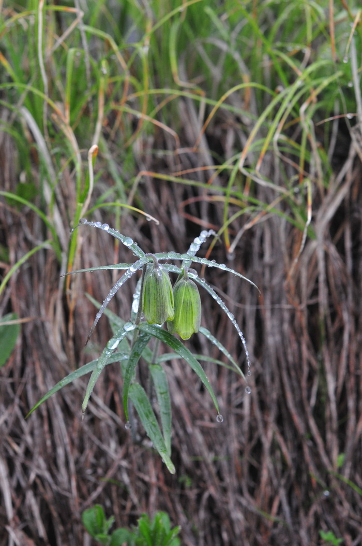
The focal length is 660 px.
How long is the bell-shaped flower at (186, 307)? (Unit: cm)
3.1 centimeters.
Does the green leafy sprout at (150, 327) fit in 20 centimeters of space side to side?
Yes.
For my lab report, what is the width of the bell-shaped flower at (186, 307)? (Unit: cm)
1.2 centimeters.
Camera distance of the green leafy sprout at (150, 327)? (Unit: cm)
31.6 centimeters.
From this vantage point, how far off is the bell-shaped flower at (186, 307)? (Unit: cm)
30.6 centimeters.
